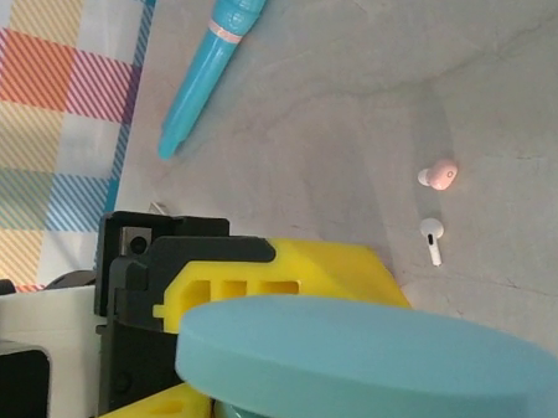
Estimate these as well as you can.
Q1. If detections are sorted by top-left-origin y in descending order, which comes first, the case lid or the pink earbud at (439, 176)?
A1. The case lid

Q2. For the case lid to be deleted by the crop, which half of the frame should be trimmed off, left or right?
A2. Right

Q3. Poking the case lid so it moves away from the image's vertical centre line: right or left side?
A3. Left

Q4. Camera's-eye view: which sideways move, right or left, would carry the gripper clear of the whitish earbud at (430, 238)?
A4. Left

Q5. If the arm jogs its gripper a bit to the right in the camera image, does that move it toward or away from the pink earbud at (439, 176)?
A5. Toward

